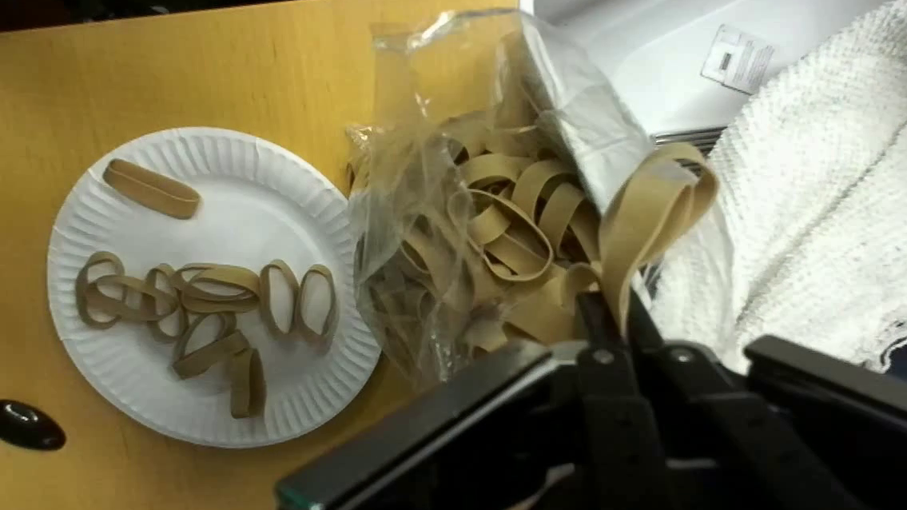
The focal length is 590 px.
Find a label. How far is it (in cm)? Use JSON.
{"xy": [740, 56], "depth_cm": 37.1}
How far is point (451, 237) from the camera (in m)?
0.25
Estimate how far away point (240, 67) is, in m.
0.37
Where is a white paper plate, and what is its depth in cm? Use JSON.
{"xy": [272, 216], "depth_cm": 39.6}
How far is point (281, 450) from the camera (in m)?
0.45
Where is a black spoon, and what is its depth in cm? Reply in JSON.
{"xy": [29, 429], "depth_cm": 42.5}
